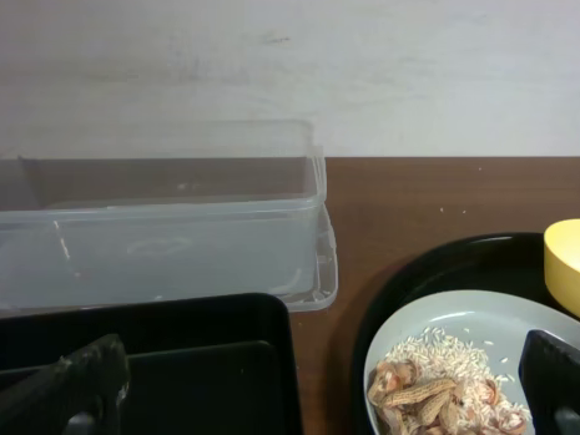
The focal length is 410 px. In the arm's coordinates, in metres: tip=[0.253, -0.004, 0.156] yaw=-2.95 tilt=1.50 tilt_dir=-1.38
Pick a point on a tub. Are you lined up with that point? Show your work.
Tub: pixel (126, 223)
Spot straight below the gripper: below the picture
Gap right in the picture ≈ -0.143 m
Gap up in the picture ≈ 0.176 m
Picture right, in the arm's axes = (cos(yaw), sin(yaw)) = (cos(-2.95), sin(-2.95)) = (-0.982, -0.190)
Picture up, in the arm's axes = (-sin(yaw), cos(yaw)) = (0.190, -0.982)
Move = gap right × picture right + gap up × picture up = -0.143 × (-0.982, -0.190) + 0.176 × (0.190, -0.982) = (0.174, -0.146) m
New position = tip + move = (0.253, -0.004) + (0.174, -0.146) = (0.427, -0.150) m
Length of the move = √(0.174² + (-0.146)²) = 0.227 m
Lined up (within 0.02 m)? 0.227 ≥ 0.02, so no
